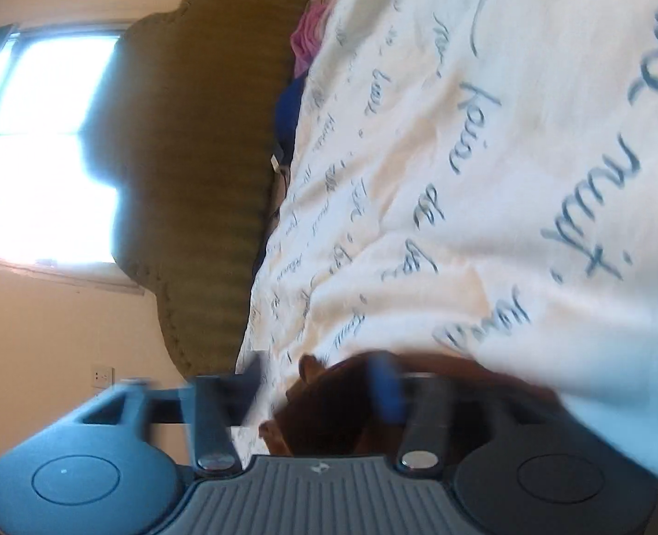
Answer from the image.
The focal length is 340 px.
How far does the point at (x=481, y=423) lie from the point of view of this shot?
Measured from the camera, the point at (x=481, y=423) is 69mm away.

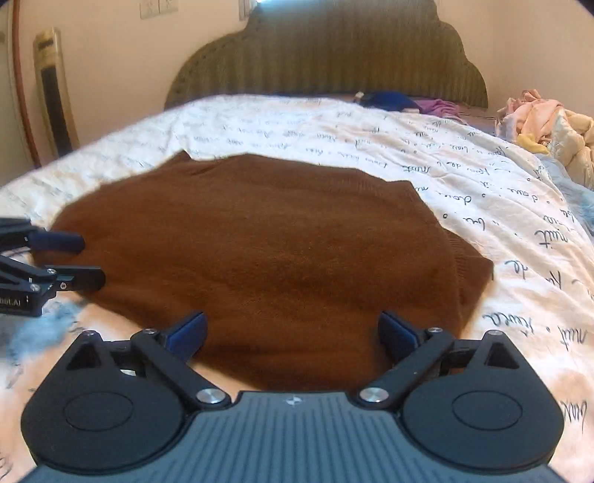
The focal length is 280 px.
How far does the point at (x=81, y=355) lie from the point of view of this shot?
Measured from the camera, the point at (x=81, y=355) is 65mm away.

